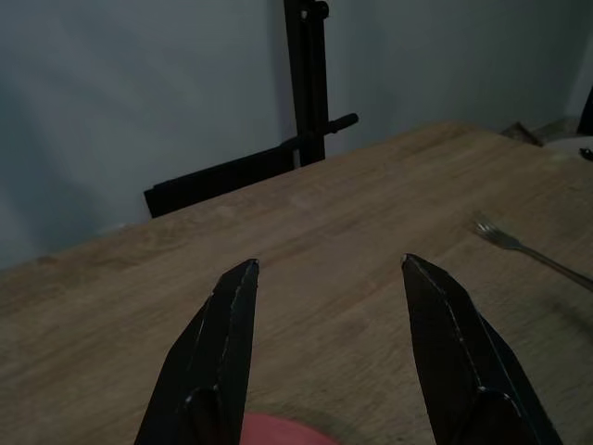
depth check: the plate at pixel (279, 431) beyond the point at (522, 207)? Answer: nope
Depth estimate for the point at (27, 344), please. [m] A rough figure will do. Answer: Roughly 0.30 metres from the viewpoint.
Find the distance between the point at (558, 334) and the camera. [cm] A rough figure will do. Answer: 28 centimetres, roughly.
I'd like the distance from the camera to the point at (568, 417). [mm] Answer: Around 229 millimetres.
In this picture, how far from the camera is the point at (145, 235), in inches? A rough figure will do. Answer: It's 16 inches away.
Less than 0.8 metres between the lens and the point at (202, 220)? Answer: yep
